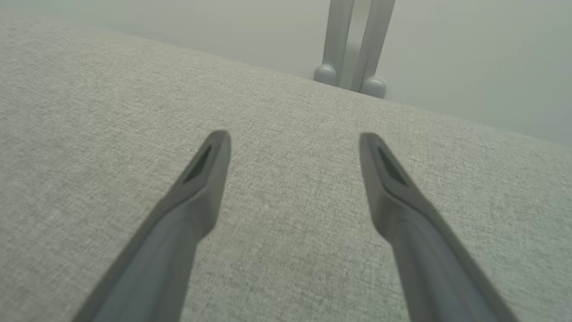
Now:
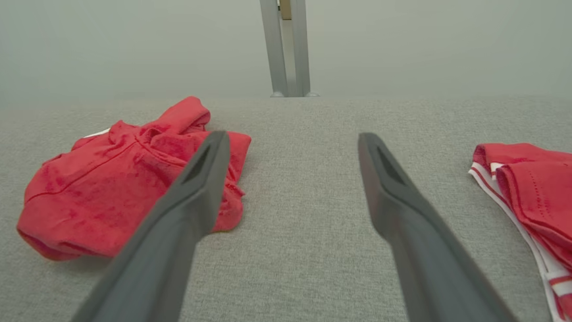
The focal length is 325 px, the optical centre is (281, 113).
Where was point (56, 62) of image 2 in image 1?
out of view
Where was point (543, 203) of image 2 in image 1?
out of view
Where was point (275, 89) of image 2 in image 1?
[326, 59]
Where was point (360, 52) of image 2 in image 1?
[469, 37]
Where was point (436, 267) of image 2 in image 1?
on the gripper
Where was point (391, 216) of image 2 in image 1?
on the gripper
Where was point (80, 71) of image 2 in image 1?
out of view
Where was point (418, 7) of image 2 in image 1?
out of view
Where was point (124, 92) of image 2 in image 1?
[131, 13]
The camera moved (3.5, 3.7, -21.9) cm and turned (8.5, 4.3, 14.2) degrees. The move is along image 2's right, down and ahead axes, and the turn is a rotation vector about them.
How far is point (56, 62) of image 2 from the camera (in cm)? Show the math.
Match in image 1: out of view, so can't triangulate
Depth ≈ 86.9 cm
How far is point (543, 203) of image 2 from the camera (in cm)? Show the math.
Match in image 1: out of view, so can't triangulate
Depth ≈ 23.3 cm
